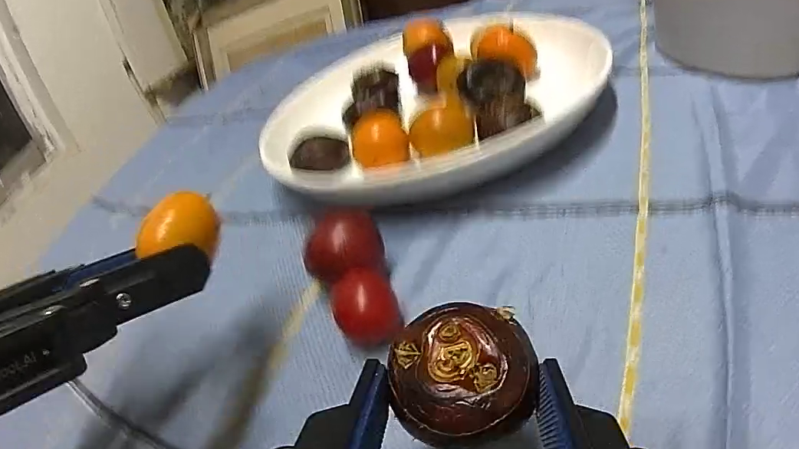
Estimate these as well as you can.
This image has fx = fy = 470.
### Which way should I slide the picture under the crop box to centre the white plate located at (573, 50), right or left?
left

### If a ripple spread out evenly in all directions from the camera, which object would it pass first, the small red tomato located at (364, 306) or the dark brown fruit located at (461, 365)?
the dark brown fruit

